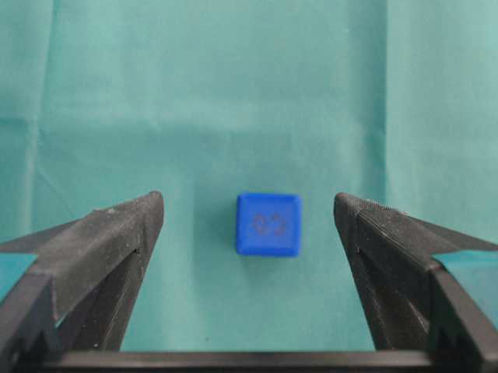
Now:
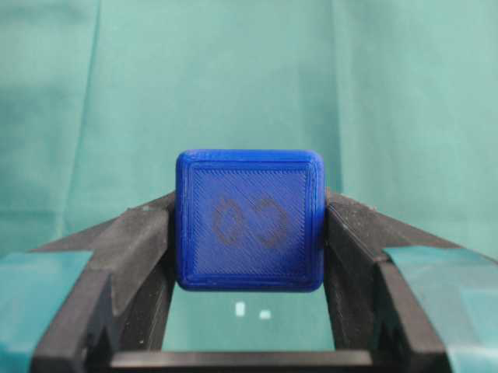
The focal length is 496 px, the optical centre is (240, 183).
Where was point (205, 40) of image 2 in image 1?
out of view
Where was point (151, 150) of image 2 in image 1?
[144, 41]
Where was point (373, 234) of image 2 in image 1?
on the gripper
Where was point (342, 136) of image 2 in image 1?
[389, 27]
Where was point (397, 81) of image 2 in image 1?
out of view
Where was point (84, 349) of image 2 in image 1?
on the gripper
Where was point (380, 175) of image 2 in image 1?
[433, 81]
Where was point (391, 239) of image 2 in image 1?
on the gripper
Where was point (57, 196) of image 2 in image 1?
[28, 100]
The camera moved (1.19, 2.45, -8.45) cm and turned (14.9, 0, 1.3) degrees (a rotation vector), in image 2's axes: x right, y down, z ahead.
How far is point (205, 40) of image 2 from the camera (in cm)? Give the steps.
In image 1: out of view, so can't triangulate
Depth by eye ~ 49.9 cm
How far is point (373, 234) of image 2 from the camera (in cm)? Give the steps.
In image 1: it moves with the camera, so can't triangulate
Depth by eye ~ 11.6 cm
